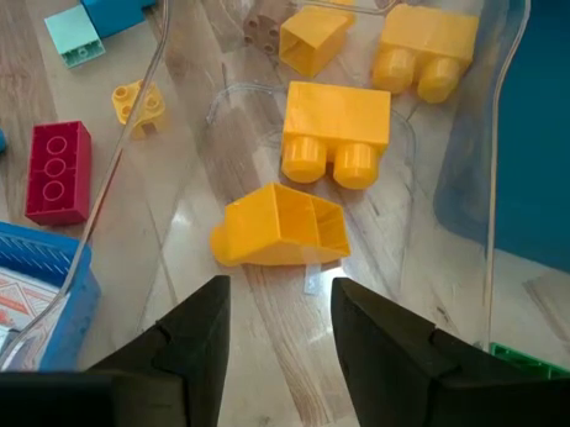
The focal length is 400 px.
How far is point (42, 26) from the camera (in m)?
0.324
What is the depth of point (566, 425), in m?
0.038
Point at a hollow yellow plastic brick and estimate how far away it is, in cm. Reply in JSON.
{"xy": [426, 45], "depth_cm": 26.6}
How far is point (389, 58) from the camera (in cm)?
27.0
